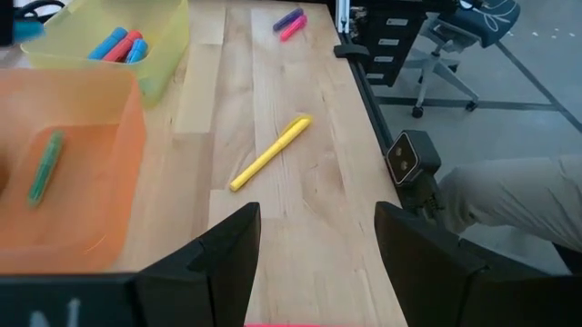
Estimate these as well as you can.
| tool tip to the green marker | 30.3 cm. |
